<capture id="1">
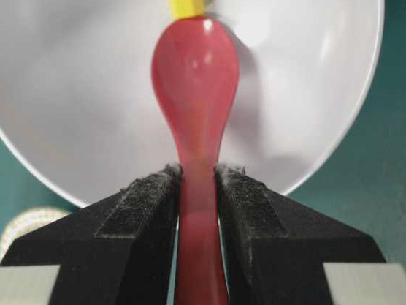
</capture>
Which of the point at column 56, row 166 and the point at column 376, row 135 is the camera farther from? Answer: The point at column 376, row 135.
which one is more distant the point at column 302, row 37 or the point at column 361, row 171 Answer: The point at column 361, row 171.
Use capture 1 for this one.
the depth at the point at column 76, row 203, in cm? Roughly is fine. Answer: 19 centimetres.
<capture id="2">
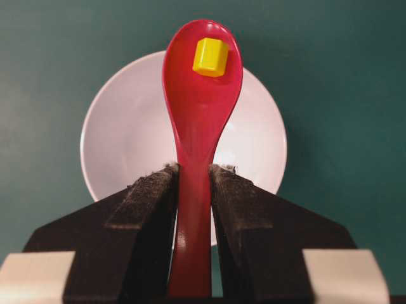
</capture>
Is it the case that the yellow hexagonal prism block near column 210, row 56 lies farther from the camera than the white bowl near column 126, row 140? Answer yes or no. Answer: No.
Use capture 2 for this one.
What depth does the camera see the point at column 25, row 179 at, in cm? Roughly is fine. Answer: 37 centimetres.
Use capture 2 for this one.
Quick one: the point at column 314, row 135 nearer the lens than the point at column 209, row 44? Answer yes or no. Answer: No.
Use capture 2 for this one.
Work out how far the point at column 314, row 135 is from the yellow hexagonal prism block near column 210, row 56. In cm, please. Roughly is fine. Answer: 23 centimetres.
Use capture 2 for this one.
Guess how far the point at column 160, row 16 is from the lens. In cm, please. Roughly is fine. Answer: 41 centimetres.
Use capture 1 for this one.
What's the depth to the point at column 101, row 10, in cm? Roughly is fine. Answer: 22 centimetres.
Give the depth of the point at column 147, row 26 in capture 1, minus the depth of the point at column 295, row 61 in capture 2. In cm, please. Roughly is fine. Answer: -18 centimetres.
